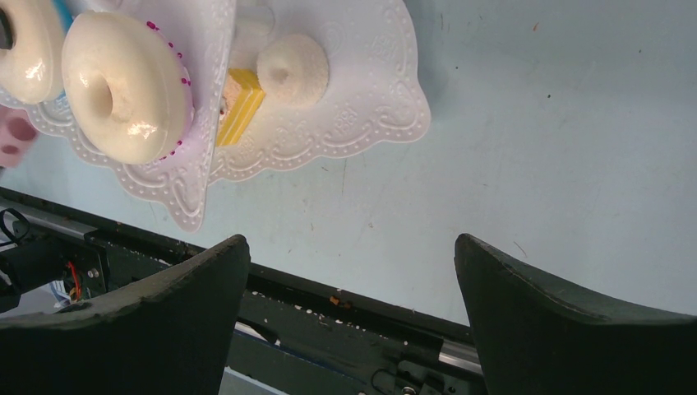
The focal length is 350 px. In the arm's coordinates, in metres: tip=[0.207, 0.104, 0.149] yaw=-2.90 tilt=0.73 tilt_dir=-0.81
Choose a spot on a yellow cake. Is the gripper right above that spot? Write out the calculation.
Yellow cake: pixel (242, 94)
Going straight down, the gripper lands at: (428, 174)
Gap right in the image ≈ -0.143 m
Gap up in the image ≈ 0.063 m
Image right, in the arm's axes = (cos(yaw), sin(yaw)) = (cos(-2.90), sin(-2.90)) = (-0.971, -0.239)
Image up, in the arm's axes = (-sin(yaw), cos(yaw)) = (0.239, -0.971)
Move = gap right × image right + gap up × image up = -0.143 × (-0.971, -0.239) + 0.063 × (0.239, -0.971) = (0.154, -0.027) m
Goal = tip + move = (0.207, 0.104) + (0.154, -0.027) = (0.361, 0.077) m
Length of the move = √(0.154² + (-0.027)²) = 0.156 m
Lined up (within 0.02 m)? 0.156 ≥ 0.02, so no
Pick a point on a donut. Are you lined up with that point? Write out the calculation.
Donut: pixel (126, 81)
Going straight down, the gripper lands at: (428, 174)
Gap right in the image ≈ -0.089 m
Gap up in the image ≈ 0.065 m
Image right, in the arm's axes = (cos(yaw), sin(yaw)) = (cos(-2.90), sin(-2.90)) = (-0.971, -0.239)
Image up, in the arm's axes = (-sin(yaw), cos(yaw)) = (0.239, -0.971)
Move = gap right × image right + gap up × image up = -0.089 × (-0.971, -0.239) + 0.065 × (0.239, -0.971) = (0.102, -0.042) m
Goal = tip + move = (0.207, 0.104) + (0.102, -0.042) = (0.309, 0.062) m
Length of the move = √(0.102² + (-0.042)²) = 0.110 m
Lined up (within 0.02 m)? 0.110 ≥ 0.02, so no
